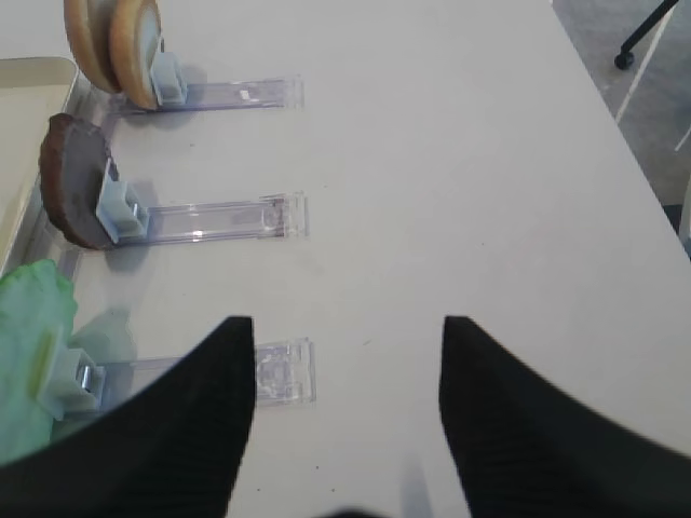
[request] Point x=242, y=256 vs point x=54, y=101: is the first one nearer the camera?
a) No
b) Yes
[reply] b) Yes
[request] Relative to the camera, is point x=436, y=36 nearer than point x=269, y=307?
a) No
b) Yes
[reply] a) No
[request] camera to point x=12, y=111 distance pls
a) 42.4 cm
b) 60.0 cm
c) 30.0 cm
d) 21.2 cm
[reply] a) 42.4 cm
